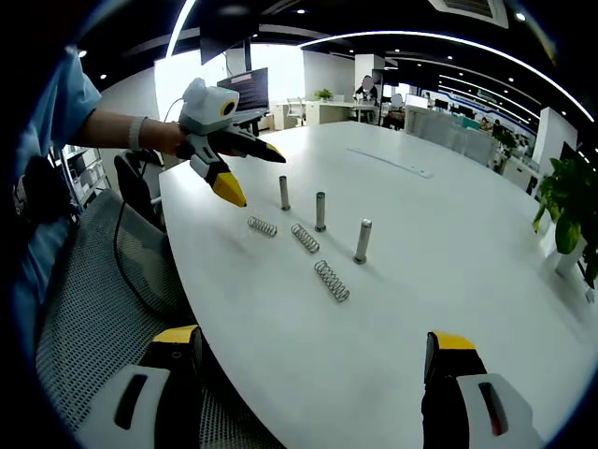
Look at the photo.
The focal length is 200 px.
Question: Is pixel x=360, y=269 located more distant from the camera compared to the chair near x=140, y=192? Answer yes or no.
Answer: no

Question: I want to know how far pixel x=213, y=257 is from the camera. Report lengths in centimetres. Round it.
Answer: Maybe 25 cm.

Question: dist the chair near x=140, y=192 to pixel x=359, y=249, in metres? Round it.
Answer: roughly 1.09 m

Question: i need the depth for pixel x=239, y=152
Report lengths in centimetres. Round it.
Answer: 28 cm or so.

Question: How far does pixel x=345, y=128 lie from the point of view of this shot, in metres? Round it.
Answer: Pixel x=345, y=128 sits about 0.91 m away.

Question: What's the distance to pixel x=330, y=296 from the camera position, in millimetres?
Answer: Close to 206 mm.

